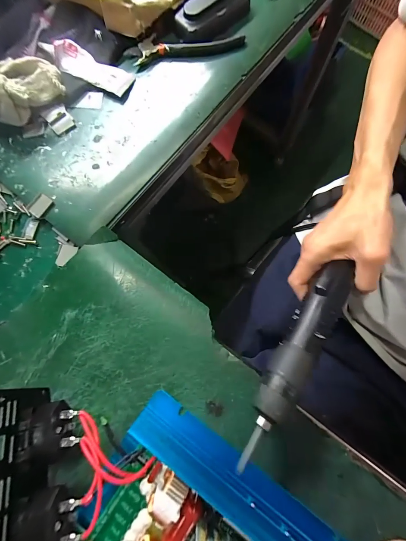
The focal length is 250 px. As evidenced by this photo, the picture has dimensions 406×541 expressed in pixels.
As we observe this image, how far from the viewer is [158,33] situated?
29.3cm

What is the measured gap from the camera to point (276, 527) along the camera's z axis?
0.19m

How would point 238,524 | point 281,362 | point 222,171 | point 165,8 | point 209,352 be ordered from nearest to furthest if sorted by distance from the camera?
point 238,524
point 281,362
point 209,352
point 165,8
point 222,171

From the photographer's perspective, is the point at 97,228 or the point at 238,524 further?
the point at 97,228

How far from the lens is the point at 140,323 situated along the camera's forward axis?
25.0cm

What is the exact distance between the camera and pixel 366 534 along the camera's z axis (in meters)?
0.21

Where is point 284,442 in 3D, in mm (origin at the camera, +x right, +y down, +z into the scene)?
(73, 151, 229)

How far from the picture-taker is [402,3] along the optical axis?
231 mm

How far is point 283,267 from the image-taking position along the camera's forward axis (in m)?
0.38

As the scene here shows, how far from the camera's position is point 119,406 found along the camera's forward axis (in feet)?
0.79

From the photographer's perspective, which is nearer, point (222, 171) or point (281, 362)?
point (281, 362)

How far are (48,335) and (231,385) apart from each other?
0.596 ft

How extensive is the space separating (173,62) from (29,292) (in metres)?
0.32

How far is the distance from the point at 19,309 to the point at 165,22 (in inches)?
14.39

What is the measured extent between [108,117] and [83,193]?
0.10 m

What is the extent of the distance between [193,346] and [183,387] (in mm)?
37

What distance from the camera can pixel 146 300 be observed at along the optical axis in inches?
10.02

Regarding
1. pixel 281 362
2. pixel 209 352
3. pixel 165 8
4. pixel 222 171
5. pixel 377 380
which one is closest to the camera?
pixel 281 362

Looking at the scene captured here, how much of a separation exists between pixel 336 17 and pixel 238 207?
2.080ft

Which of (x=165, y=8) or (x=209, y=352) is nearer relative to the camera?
(x=209, y=352)

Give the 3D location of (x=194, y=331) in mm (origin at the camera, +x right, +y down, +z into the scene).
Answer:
(-8, 59, 251)

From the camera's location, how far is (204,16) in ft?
0.92

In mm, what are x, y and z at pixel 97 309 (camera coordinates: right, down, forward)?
(-102, 37, 251)
